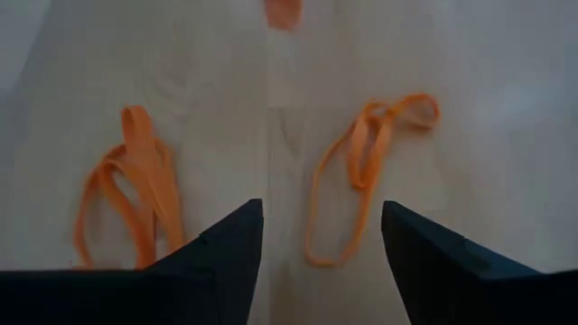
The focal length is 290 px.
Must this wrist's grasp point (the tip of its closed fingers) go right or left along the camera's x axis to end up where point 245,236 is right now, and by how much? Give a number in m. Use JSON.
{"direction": "left", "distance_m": 0.024}

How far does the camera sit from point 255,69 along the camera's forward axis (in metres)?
0.166

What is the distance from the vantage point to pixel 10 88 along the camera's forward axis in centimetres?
14.8

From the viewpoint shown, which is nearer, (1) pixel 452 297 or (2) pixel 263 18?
(1) pixel 452 297

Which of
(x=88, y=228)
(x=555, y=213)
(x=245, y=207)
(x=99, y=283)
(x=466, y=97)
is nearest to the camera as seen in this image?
(x=99, y=283)

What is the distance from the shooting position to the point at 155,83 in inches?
6.16

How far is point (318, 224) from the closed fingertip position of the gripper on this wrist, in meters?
0.024

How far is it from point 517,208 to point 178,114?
0.579 ft

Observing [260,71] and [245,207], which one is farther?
[260,71]

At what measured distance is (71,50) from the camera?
162 mm

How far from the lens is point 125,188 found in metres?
0.131

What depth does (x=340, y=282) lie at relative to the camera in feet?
0.399

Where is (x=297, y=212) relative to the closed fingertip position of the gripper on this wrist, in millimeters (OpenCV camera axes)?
(-8, 4, 24)

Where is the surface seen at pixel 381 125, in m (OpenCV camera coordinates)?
(0.048, -0.020, 0.156)

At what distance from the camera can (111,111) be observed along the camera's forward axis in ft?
0.483

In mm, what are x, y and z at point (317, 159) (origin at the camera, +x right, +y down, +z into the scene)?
(12, -2, 145)

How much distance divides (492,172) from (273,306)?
0.128 metres

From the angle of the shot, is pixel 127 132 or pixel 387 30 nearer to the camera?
pixel 127 132

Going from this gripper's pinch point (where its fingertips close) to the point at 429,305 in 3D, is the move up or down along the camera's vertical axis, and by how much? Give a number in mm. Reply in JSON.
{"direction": "down", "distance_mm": 17}

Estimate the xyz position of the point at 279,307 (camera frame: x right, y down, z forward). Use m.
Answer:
(-0.005, 0.057, 0.116)

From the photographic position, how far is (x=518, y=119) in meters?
0.166

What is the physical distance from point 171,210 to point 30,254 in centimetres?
5.6

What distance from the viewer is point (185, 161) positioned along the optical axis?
0.456 feet

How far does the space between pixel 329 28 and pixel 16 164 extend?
0.180 metres

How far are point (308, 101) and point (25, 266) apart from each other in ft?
0.472

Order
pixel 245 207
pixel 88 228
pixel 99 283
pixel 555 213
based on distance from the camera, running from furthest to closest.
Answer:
pixel 555 213, pixel 88 228, pixel 245 207, pixel 99 283

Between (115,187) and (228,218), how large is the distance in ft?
0.242
